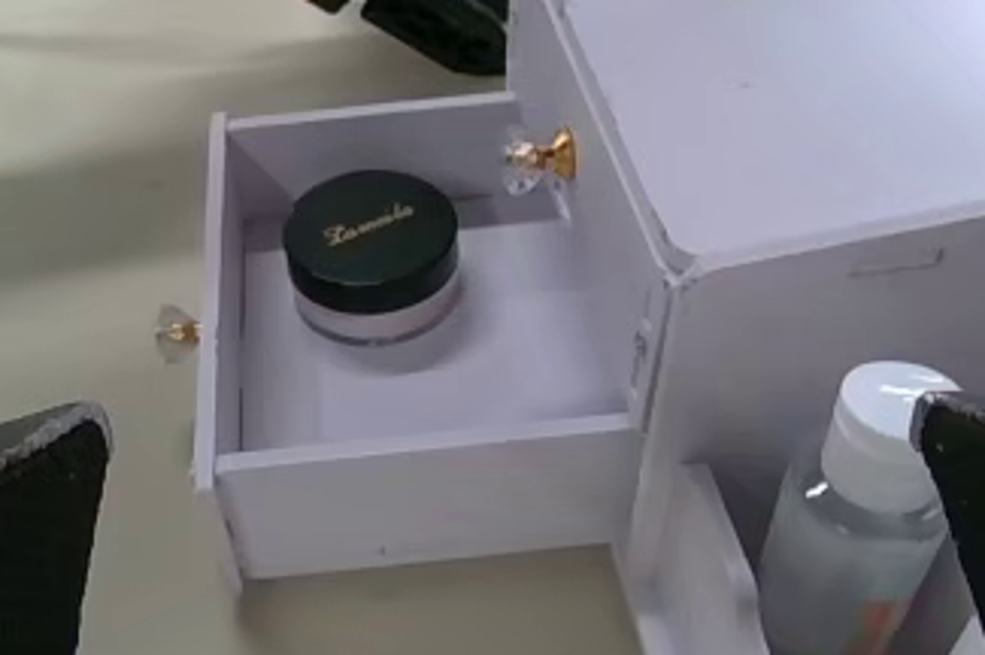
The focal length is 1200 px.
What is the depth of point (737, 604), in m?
0.247
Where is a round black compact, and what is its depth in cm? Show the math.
Position in the image: (371, 235)
Opposite edges: (286, 257), (456, 257)
Size in pixels = 456 - 286 = 170 px
True size ≈ 5.0 cm
Distance from the camera = focal length × true size / size in pixels = 1200 × 5.0 / 170 = 35.3 cm
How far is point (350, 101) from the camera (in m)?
0.474
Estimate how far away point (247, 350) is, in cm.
37.0
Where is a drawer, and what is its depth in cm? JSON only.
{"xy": [480, 438], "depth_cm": 28.5}
